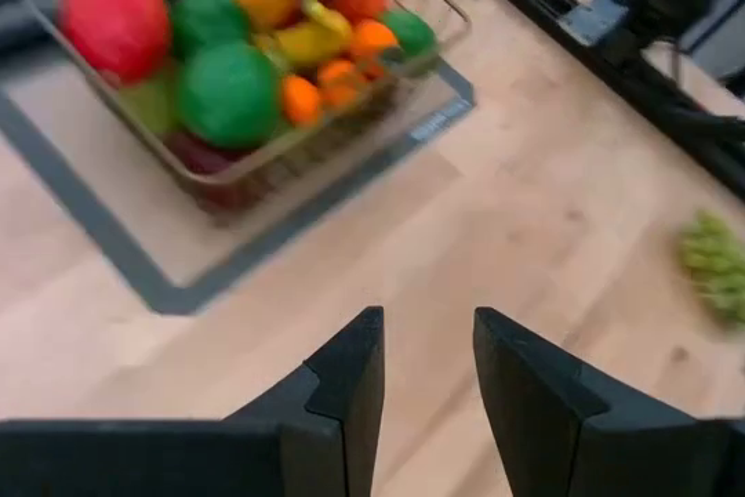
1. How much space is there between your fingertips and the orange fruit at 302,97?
approximately 28 centimeters
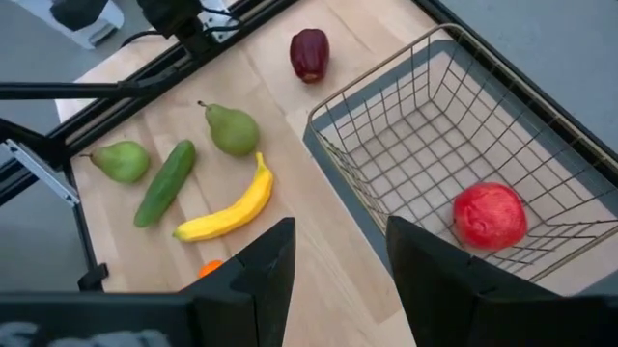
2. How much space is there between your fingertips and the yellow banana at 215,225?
approximately 40 centimeters
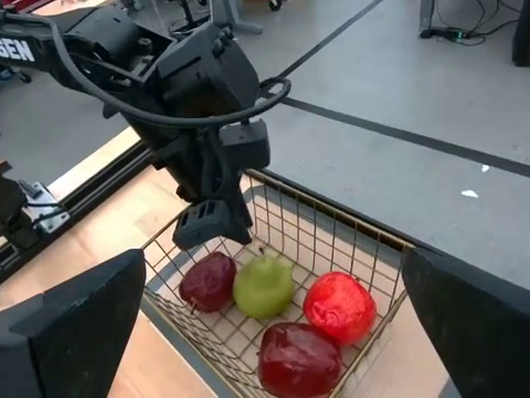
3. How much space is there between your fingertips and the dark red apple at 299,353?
approximately 30 centimeters
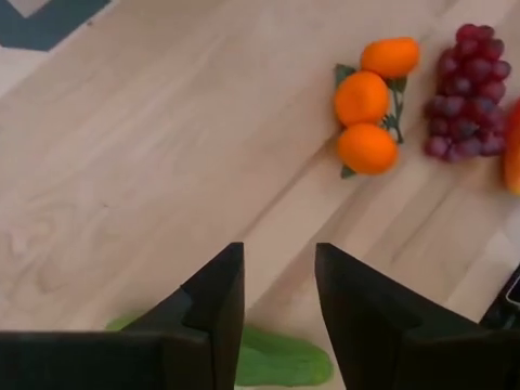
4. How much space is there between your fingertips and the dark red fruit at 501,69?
approximately 29 centimeters
